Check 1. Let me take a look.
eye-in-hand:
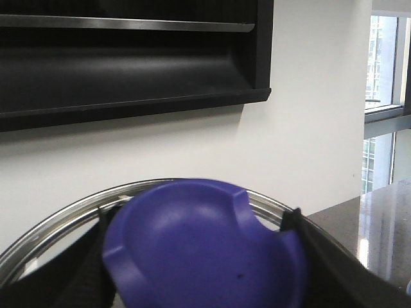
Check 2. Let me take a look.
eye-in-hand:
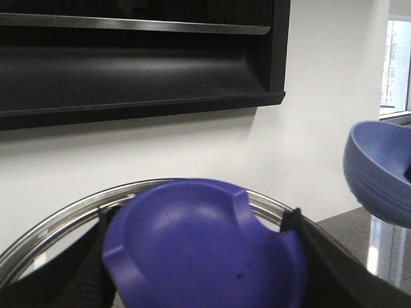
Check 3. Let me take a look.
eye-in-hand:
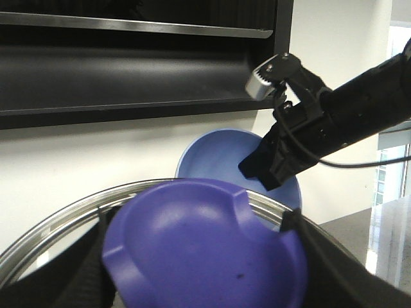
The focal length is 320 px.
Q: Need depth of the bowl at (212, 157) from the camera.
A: Approximately 37.1cm.
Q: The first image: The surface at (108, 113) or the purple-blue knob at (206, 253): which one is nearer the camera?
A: Going with the purple-blue knob at (206, 253).
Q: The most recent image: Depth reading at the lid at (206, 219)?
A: I'd say 10.4cm.
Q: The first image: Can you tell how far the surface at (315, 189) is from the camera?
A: The camera is 76.8cm from the surface at (315, 189).
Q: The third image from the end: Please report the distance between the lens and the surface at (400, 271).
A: 55.9cm or so.
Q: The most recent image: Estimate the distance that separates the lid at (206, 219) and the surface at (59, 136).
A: My estimate is 41.9cm.
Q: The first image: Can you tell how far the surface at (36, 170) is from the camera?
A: It's 45.5cm away.
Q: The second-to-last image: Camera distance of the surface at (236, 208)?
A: Its depth is about 10.3cm.
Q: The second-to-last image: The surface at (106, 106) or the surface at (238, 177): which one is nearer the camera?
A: Going with the surface at (106, 106).
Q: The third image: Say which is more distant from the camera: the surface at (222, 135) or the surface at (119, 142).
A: The surface at (119, 142) is the farther one.
